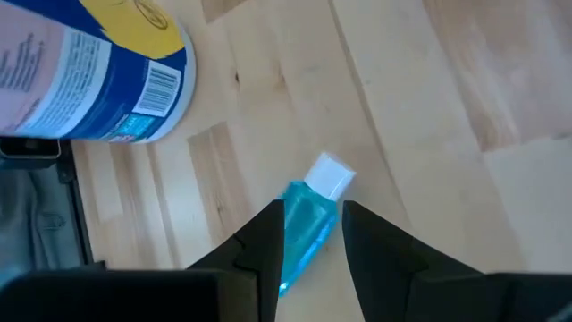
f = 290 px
Work out how far the gripper fingertips are from the small blue bottle. Answer in a sentence.
Distance from the claw tips to the small blue bottle is estimated at 41mm.

Left or right of the claw is the white cap? Answer in a sentence.
Aligning the TCP with the white cap requires a shift to the right.

How far does the hand have to reach forward to get level with the white cap? Answer in a sentence.
The axial distance from the jaws to the white cap is 40mm.

